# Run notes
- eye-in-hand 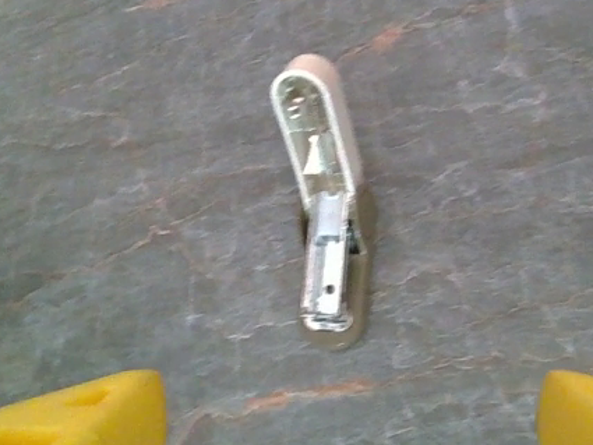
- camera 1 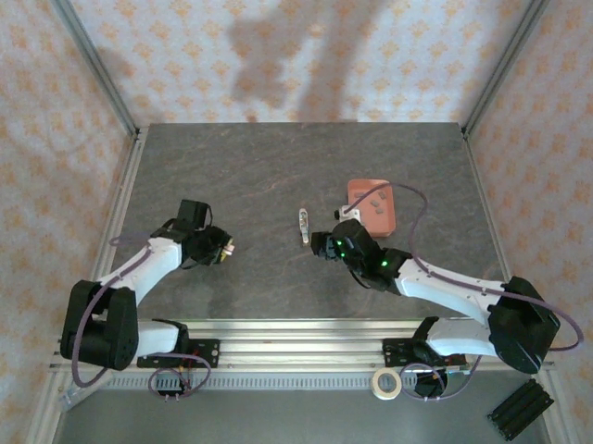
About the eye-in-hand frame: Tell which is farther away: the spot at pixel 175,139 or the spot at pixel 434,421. the spot at pixel 175,139
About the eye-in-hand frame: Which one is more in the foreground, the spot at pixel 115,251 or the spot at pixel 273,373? the spot at pixel 273,373
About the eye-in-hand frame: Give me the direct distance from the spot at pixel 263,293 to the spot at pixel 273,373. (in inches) about 1.4 in
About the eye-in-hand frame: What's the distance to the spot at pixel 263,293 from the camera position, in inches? about 9.6 in
